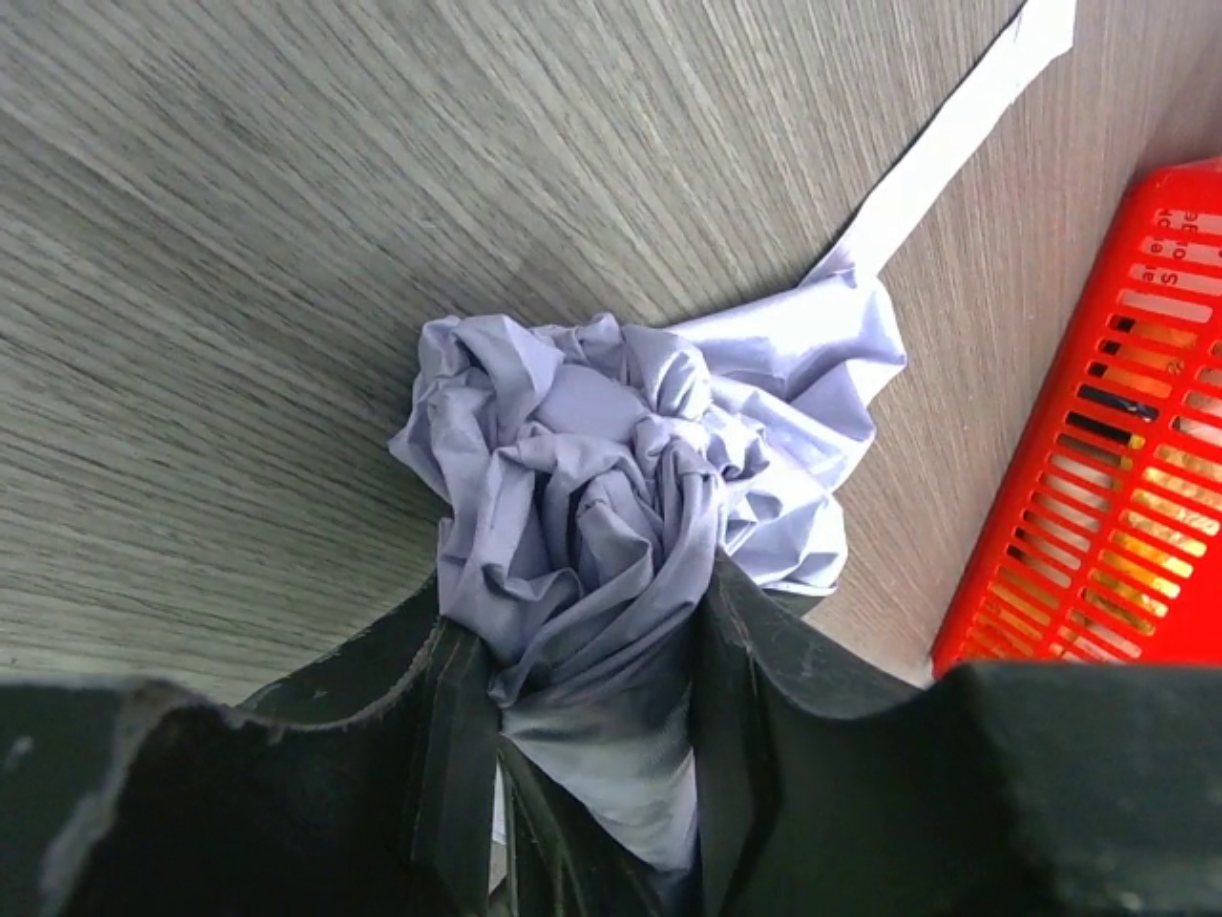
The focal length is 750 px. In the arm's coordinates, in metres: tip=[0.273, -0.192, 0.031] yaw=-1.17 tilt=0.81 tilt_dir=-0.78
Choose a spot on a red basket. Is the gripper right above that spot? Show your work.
Red basket: at (1096, 562)
Where the gripper would land: (521, 503)
Gap right in the image ≈ 0.373 m
Gap up in the image ≈ -0.202 m
Image right, in the arm's axes = (cos(yaw), sin(yaw)) = (cos(-1.17), sin(-1.17)) = (0.390, -0.921)
Image up, in the arm's axes = (-sin(yaw), cos(yaw)) = (0.921, 0.390)
Move = gap right · image right + gap up · image up = 0.373 · (0.390, -0.921) + (-0.202) · (0.921, 0.390) = (-0.041, -0.422) m
Goal = tip + move = (0.273, -0.192) + (-0.041, -0.422) = (0.232, -0.614) m
Length of the move = √((-0.041)² + (-0.422)²) = 0.424 m
Lined up (within 0.02 m)? 0.424 ≥ 0.02, so no
